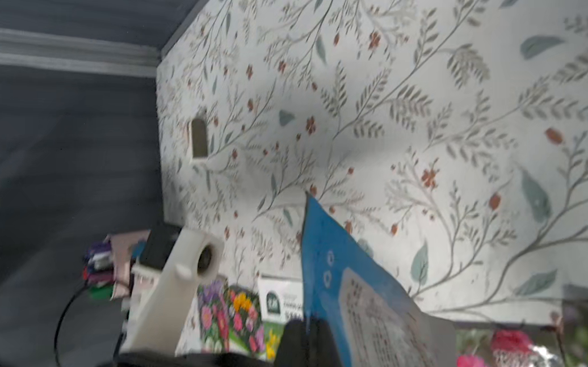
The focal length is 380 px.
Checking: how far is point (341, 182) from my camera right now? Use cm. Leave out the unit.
34.7
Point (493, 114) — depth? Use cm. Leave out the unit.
22.6
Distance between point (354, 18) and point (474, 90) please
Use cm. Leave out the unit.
13.0
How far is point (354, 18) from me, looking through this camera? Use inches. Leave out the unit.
12.4
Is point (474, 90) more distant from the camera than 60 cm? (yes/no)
no
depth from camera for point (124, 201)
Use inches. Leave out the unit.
31.6
